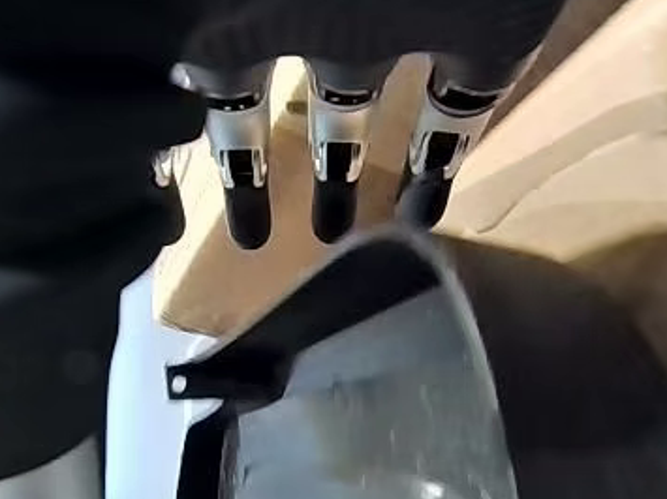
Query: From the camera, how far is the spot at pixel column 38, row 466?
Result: 7.6 centimeters
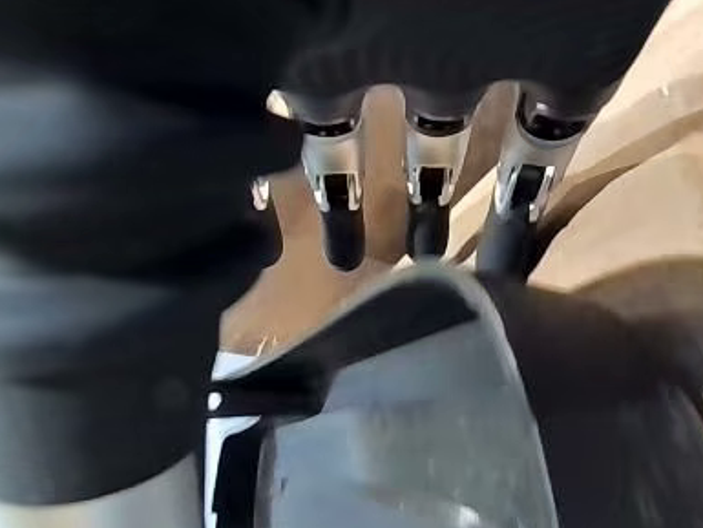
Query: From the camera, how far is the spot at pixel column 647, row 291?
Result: 15.5 centimeters
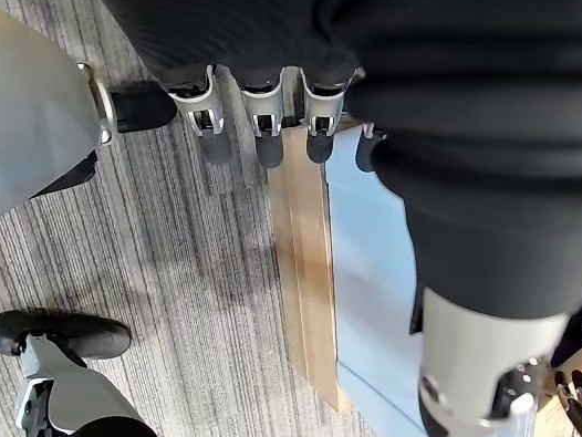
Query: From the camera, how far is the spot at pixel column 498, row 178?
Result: 5.4 centimeters
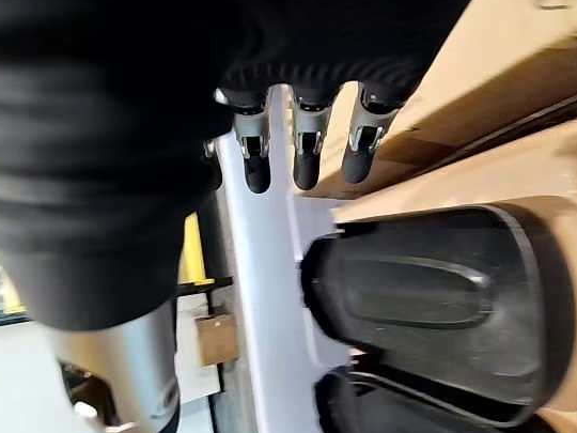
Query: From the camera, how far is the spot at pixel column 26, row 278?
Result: 6.2 centimeters
